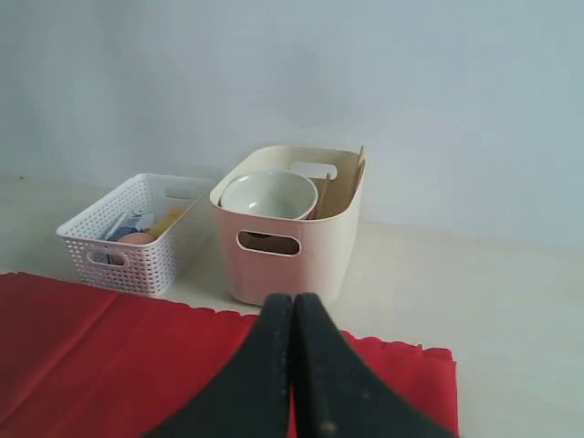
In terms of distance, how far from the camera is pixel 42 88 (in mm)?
887

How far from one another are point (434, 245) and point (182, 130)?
1.595ft

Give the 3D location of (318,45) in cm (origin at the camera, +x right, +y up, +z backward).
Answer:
(4.2, 23.5, -67.9)

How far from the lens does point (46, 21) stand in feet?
2.654

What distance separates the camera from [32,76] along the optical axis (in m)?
0.880

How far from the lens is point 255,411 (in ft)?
0.218

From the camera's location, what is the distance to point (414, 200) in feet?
2.463

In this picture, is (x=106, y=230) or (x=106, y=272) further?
(x=106, y=230)

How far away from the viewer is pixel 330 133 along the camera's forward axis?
742 mm

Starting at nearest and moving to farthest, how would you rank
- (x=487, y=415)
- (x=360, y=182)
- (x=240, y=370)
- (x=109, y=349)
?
1. (x=240, y=370)
2. (x=487, y=415)
3. (x=109, y=349)
4. (x=360, y=182)

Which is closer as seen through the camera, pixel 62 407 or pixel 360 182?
pixel 62 407

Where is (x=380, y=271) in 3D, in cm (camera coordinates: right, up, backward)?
(13.2, -10.3, -65.8)

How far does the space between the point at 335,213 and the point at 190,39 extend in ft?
1.217

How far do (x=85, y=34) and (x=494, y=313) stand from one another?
2.584 ft

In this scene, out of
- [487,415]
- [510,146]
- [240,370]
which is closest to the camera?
[240,370]

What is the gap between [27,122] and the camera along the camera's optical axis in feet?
3.091

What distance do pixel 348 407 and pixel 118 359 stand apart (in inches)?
19.84

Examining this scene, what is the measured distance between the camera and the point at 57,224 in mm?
817

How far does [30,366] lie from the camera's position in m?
0.500

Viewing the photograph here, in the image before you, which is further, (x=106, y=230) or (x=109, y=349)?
(x=106, y=230)

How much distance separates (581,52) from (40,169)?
3.335 feet

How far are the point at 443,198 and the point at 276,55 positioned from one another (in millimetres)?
353

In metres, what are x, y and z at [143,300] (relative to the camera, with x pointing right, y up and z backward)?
(-0.193, -0.132, -0.598)
